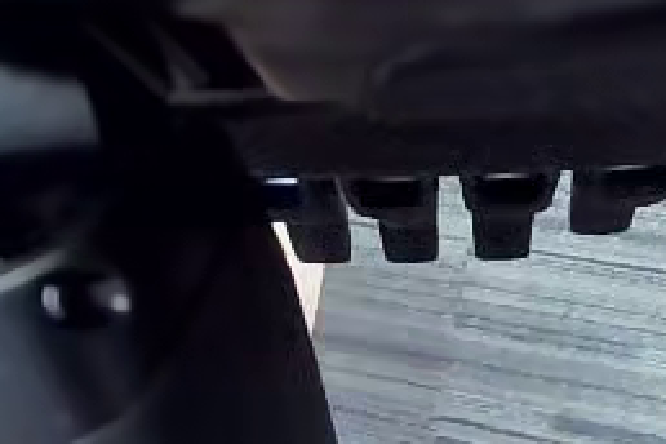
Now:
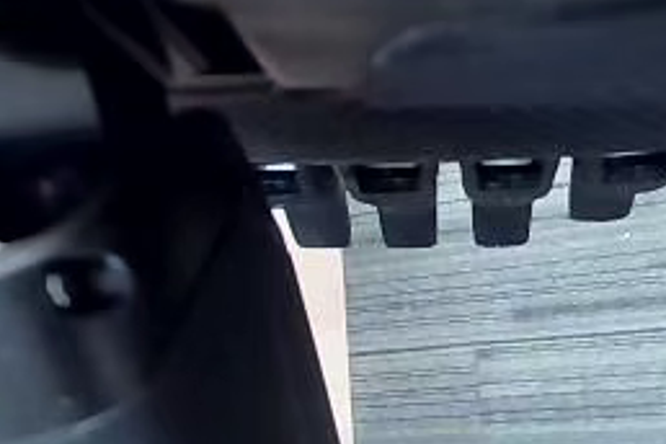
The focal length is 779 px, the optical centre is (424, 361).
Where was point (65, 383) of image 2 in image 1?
on the gripper
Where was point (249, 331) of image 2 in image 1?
on the gripper
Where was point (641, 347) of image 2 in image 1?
[634, 285]
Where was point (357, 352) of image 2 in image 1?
hidden
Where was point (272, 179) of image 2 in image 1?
on the gripper
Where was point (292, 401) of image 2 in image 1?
on the gripper
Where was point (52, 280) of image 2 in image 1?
on the gripper
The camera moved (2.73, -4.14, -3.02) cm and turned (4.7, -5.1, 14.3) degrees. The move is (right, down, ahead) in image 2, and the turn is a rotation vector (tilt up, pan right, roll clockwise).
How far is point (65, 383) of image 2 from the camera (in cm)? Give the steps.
In image 1: it moves with the camera, so can't triangulate
Depth ≈ 5.0 cm
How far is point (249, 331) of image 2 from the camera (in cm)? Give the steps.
In image 1: it moves with the camera, so can't triangulate
Depth ≈ 6.5 cm
